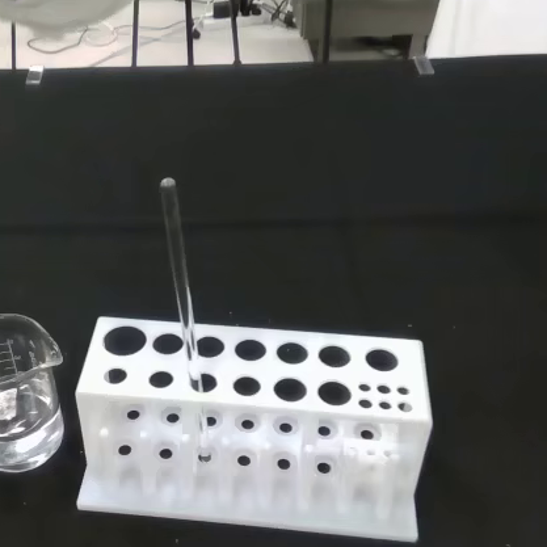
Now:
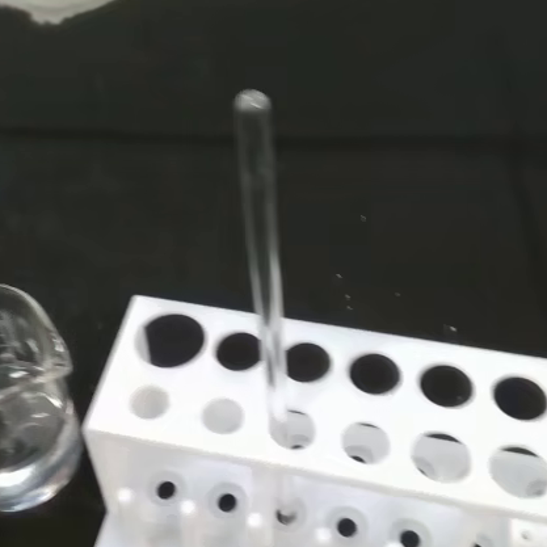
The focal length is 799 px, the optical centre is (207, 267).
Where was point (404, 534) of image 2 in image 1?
[280, 462]
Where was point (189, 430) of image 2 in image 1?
[141, 388]
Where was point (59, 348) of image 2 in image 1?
[55, 348]
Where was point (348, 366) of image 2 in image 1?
[234, 347]
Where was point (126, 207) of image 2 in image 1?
[80, 277]
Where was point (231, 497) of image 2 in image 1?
[167, 451]
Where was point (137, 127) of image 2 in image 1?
[82, 223]
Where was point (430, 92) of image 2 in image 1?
[289, 191]
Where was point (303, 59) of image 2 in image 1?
[199, 172]
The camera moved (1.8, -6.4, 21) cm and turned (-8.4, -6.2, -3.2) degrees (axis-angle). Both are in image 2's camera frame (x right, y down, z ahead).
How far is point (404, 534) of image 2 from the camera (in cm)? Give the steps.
Same point in image 1: (280, 462)
Lens distortion: small
Without the rotation = (280, 462) rotated by (8.4, 6.2, 3.2) degrees = (358, 349)
Disparity in y = 349 - 534 = -185 px
Pixels from centre = 349 - 267 = 82 px
Depth = (focal length * move down - pixels from centre * move ahead) / disparity = (799 * (-6.4) - 82 * 21) / (-185) = (-5113.6 - 1722) / (-185) = -6835.6 / (-185) = 36.9 cm
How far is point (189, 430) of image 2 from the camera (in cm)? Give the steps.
Same point in image 1: (141, 388)
Lens distortion: small
Without the rotation = (141, 388) rotated by (8.4, 6.2, 3.2) degrees = (225, 268)
Disparity in y = 268 - 430 = -162 px
Pixels from centre = 268 - 267 = 1 px
Depth = (focal length * move down - pixels from centre * move ahead) / disparity = (799 * (-6.4) - 1 * 21) / (-162) = (-5113.6 - 21) / (-162) = -5134.6 / (-162) = 31.7 cm
